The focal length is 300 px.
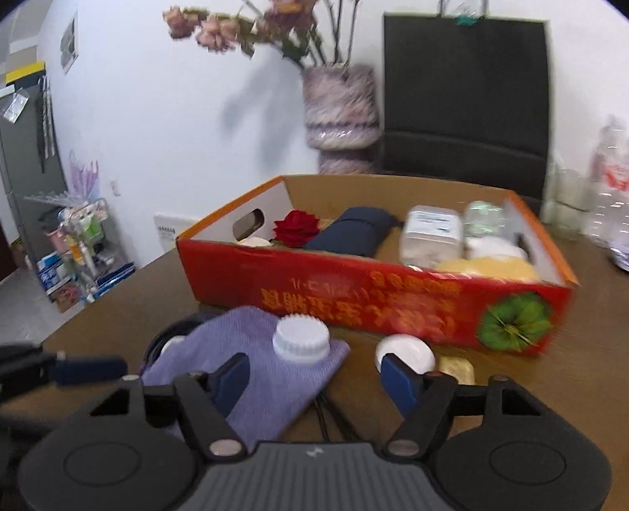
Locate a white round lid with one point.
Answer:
(405,352)

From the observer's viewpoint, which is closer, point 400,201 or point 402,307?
point 402,307

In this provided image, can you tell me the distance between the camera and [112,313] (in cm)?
28.3

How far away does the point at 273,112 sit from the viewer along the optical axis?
62.5 cm

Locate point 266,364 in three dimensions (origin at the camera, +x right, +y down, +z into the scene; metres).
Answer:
(-0.031, 0.069, 0.183)

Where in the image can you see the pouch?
[250,360]

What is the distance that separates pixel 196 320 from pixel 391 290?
161mm

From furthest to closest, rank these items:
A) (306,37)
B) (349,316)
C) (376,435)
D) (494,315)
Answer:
(306,37) > (349,316) > (494,315) > (376,435)

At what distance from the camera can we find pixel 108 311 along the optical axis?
11.25 inches

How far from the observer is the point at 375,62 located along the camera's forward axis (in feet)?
1.488

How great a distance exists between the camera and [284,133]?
637 mm

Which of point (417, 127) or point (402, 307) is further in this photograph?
point (417, 127)

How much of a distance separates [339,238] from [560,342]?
23.4 cm

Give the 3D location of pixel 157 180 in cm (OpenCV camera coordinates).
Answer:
(-57.6, -28.8, 99.2)

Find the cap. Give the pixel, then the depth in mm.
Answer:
[301,338], 194 mm

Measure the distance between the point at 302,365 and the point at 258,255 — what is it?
0.085 m

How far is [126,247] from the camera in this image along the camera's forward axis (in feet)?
4.715

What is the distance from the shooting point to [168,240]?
43.82 inches

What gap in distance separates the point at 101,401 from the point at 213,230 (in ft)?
0.804

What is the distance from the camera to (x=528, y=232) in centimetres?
24.0
